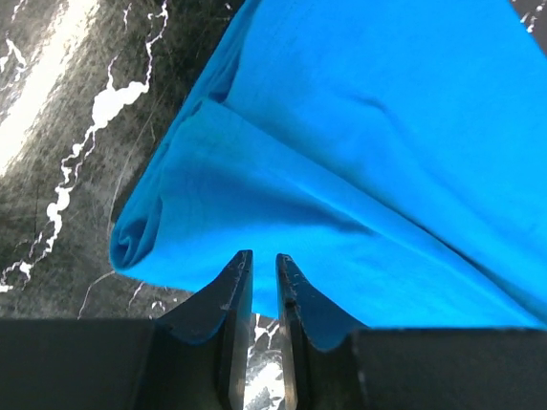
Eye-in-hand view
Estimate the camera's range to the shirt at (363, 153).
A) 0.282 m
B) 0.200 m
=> B) 0.200 m
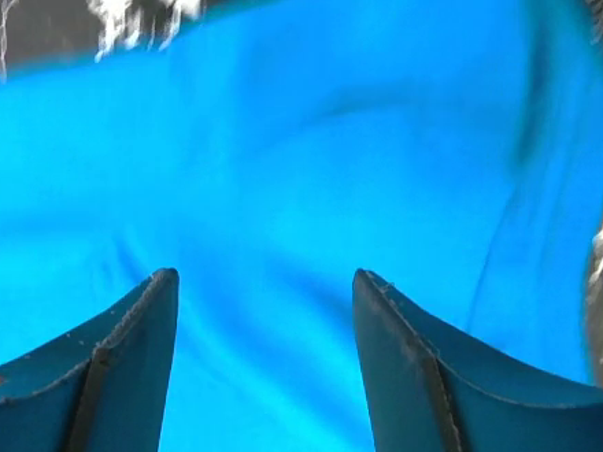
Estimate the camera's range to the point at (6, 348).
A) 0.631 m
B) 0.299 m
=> B) 0.299 m
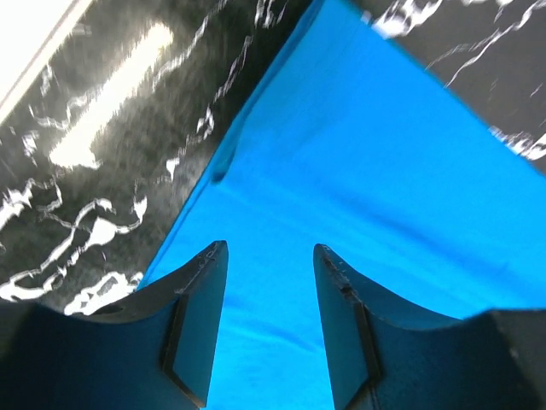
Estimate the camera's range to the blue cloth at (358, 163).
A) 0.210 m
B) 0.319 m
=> A) 0.210 m
